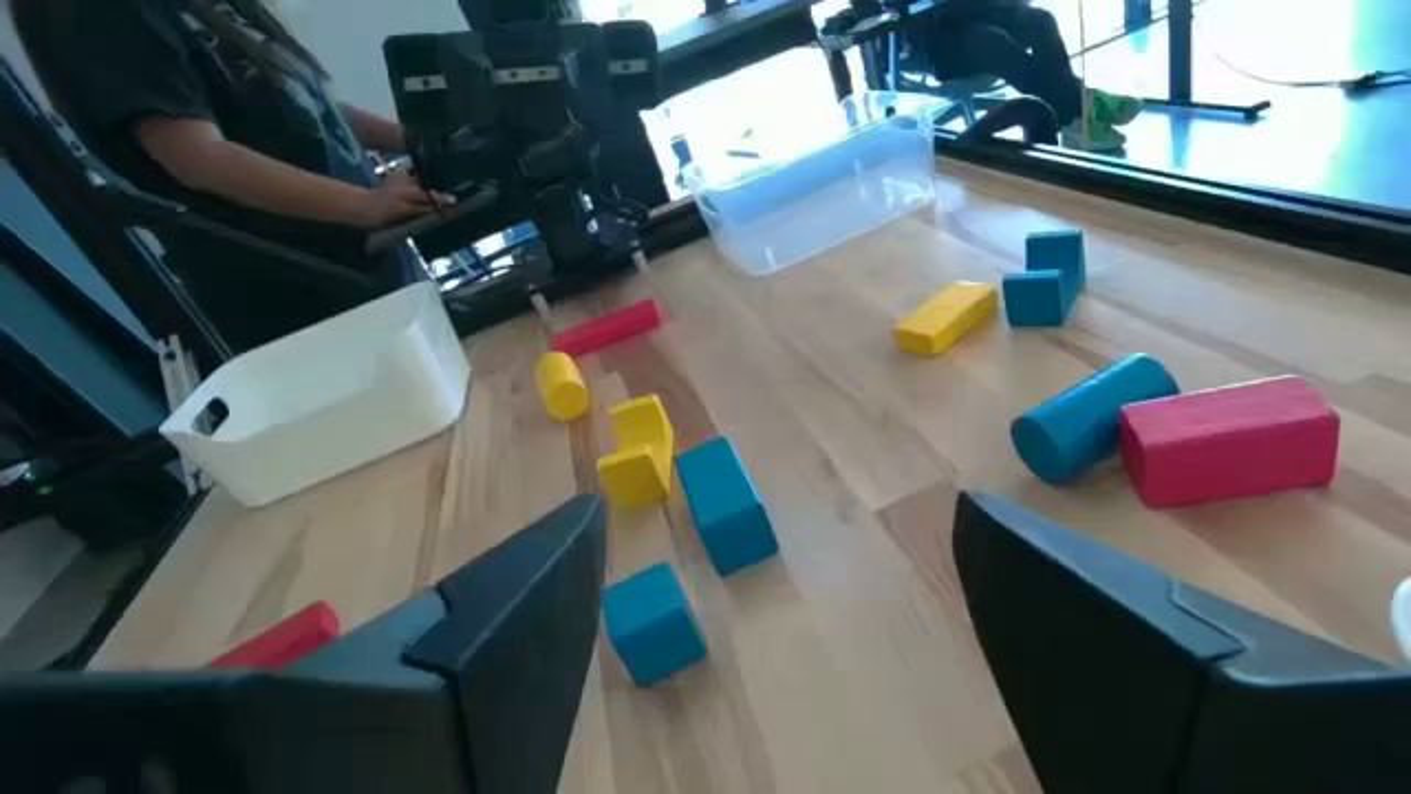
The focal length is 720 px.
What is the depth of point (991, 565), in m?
0.094
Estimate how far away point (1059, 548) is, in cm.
8.4
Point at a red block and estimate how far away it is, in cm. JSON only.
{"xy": [1226, 442], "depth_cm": 25.4}
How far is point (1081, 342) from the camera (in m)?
0.377
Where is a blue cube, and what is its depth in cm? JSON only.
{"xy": [653, 636], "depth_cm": 27.3}
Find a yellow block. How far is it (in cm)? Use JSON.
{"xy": [962, 305], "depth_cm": 42.1}
